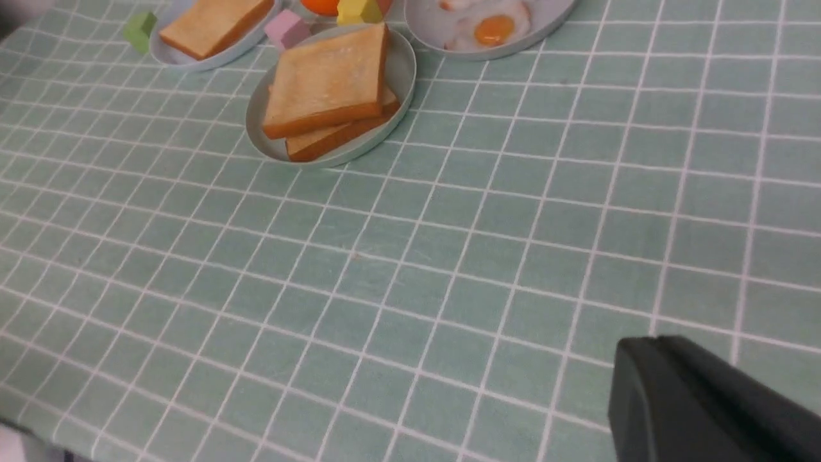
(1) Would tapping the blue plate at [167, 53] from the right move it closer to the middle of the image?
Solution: no
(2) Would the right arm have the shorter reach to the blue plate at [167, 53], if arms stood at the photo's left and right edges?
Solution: no
